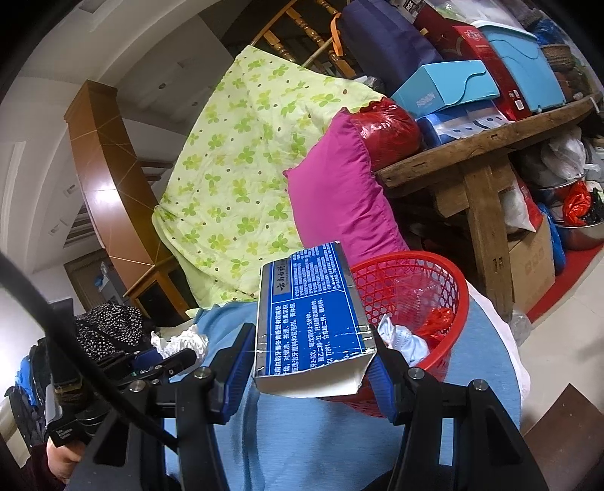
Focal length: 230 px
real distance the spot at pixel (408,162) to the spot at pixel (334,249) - 33.6 centimeters
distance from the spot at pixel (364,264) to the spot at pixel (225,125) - 124.1 centimeters
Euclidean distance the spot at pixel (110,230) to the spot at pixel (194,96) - 259.7 centimeters
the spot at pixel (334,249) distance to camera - 15.6 centimeters
